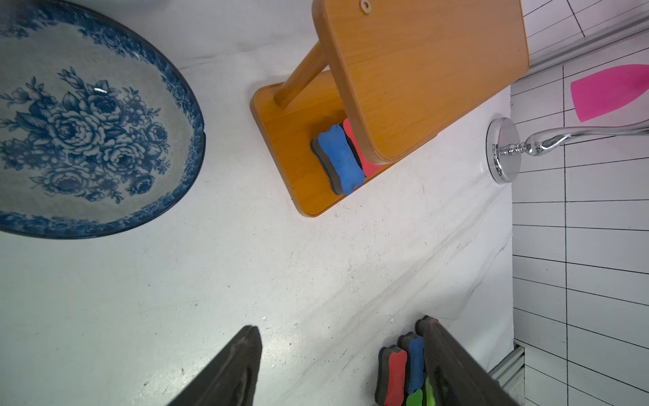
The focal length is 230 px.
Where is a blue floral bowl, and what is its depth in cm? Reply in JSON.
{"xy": [102, 137], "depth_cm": 16.2}
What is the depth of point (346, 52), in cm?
11.9
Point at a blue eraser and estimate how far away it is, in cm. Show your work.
Pixel: (330, 145)
Opposite edges: (324, 132), (353, 190)
Apparent size = √((353 − 324)² + (190 − 132)²) = 65 px
Physical size ≈ 6.8 cm
Distance from the camera = focal length × physical size ÷ apparent size = 230 × 6.8 ÷ 65 = 24.1 cm
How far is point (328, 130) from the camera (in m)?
0.26
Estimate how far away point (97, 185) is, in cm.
15.7
